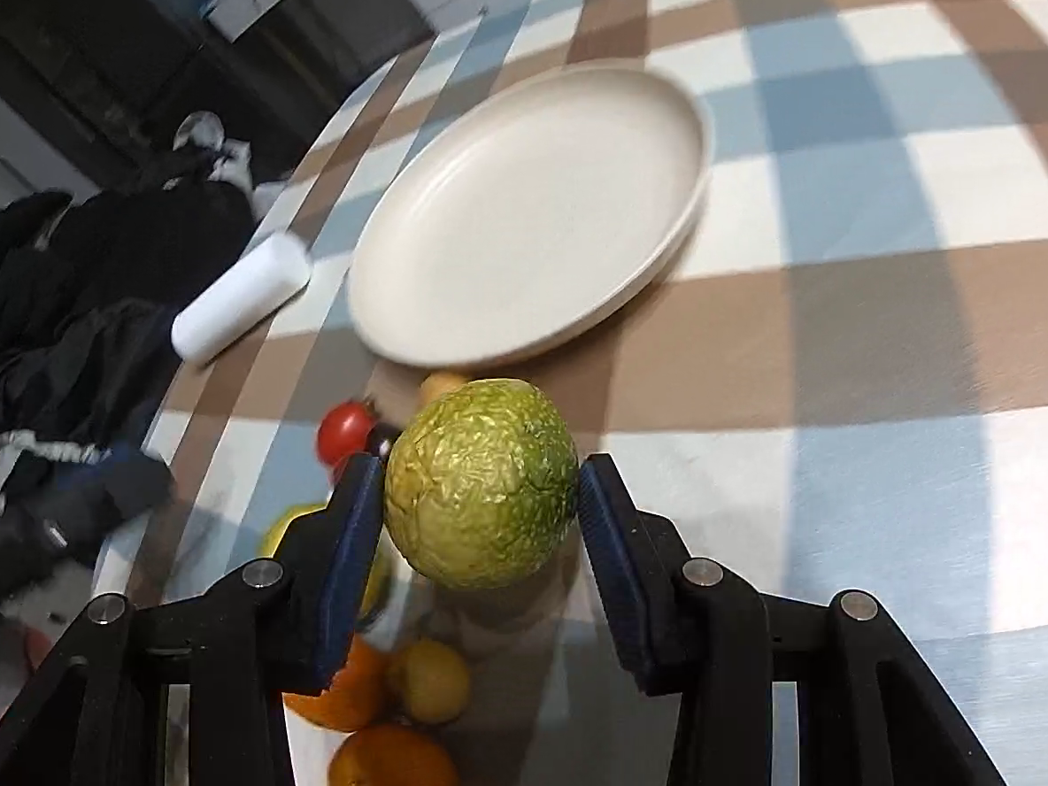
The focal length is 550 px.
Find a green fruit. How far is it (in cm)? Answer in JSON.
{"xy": [481, 474], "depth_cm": 10.2}
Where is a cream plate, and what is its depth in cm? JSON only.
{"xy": [565, 190], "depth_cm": 26.6}
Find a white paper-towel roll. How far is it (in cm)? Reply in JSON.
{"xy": [269, 274], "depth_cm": 35.2}
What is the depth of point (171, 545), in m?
0.302
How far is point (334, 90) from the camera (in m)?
1.998
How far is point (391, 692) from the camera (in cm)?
15.0
